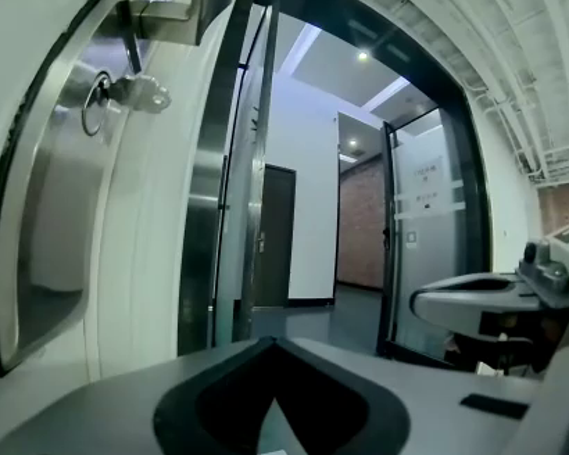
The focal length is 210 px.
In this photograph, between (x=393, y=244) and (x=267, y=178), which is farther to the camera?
(x=267, y=178)

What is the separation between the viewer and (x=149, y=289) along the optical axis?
149 mm

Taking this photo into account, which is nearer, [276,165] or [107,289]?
[107,289]

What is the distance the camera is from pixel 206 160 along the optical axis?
1.407 feet

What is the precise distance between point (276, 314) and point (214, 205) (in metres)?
2.837

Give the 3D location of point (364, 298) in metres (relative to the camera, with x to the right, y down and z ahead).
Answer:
(1.622, 1.436, 3.997)

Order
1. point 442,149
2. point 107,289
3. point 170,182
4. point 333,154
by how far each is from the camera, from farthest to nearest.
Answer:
1. point 333,154
2. point 442,149
3. point 170,182
4. point 107,289

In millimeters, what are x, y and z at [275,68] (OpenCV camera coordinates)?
(-137, -3167, 3598)

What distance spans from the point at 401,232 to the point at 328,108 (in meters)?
3.494

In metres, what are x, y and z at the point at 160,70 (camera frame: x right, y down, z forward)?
(-0.102, -0.134, 0.135)

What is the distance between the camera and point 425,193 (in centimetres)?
158.4

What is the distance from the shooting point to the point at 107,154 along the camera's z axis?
0.102 meters

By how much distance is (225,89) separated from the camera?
47.1 centimetres

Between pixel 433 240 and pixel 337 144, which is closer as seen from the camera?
pixel 433 240

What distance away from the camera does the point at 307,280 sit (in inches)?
138.38

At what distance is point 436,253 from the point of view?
4.771ft

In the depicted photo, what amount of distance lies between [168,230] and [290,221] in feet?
10.918

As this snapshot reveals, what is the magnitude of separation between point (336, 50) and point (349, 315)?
4.501 metres

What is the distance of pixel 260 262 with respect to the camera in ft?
10.598

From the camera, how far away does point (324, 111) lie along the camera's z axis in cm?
407.6

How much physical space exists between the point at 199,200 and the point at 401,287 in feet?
6.181

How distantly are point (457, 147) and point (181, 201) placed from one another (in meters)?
1.925

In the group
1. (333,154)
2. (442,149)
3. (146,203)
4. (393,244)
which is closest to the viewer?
(146,203)
